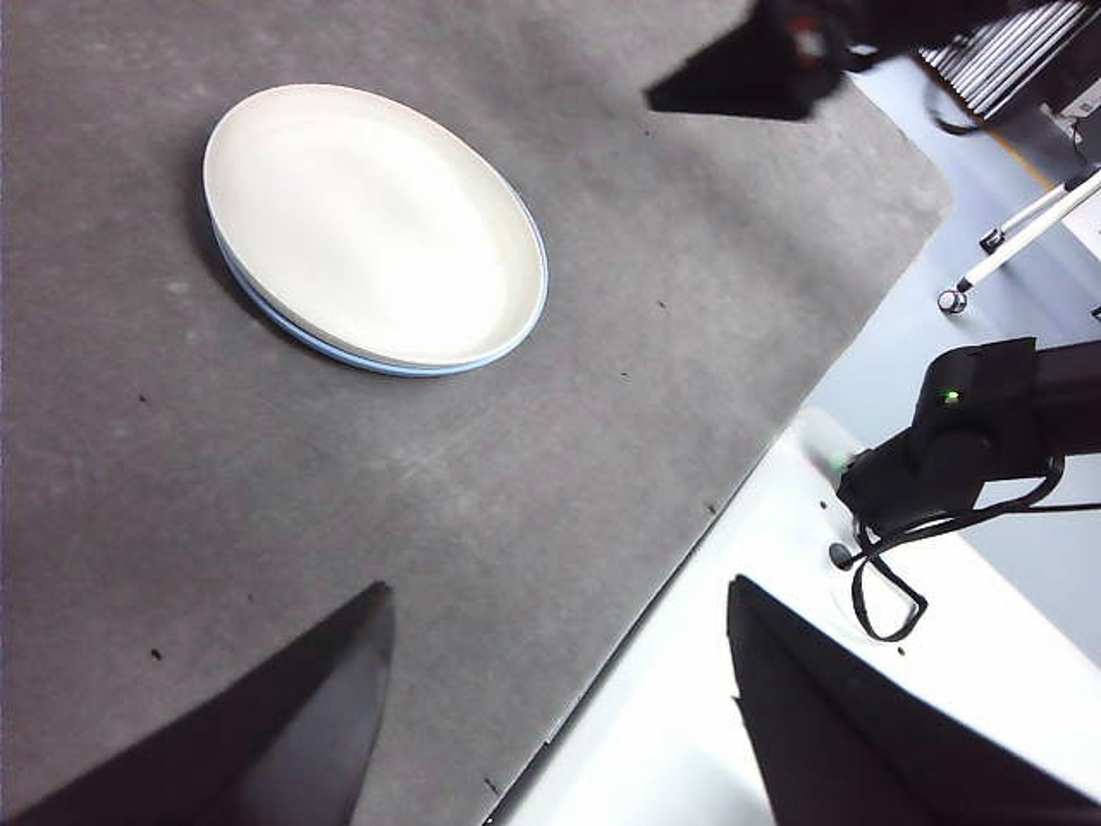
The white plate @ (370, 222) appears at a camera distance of 49.0 centimetres.
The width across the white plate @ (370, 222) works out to 20.8 centimetres.
